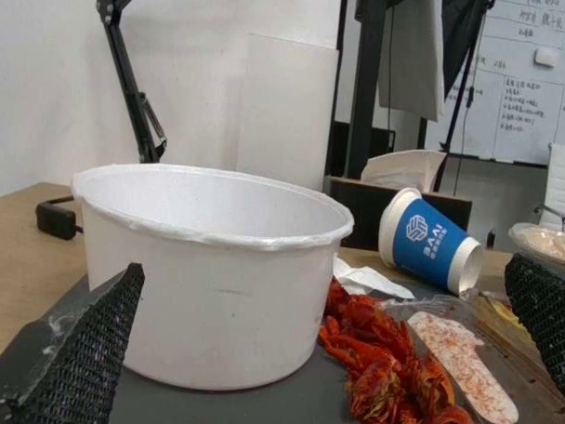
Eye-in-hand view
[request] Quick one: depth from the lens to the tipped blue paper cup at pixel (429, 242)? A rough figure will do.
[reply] 0.59 m.
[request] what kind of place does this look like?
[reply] it looks like an indoor office or lab with a whiteboard on the wall.
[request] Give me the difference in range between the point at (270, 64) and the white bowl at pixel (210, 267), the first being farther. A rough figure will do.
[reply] 0.47 m.
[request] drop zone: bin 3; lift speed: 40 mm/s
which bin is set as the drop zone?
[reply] the drop zone is bin 3.
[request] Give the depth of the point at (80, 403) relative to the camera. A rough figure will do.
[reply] 0.09 m.
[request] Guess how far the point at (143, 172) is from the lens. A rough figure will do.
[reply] 0.43 m.
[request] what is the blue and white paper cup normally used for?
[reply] holding drinks
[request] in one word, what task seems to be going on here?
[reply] cleanup
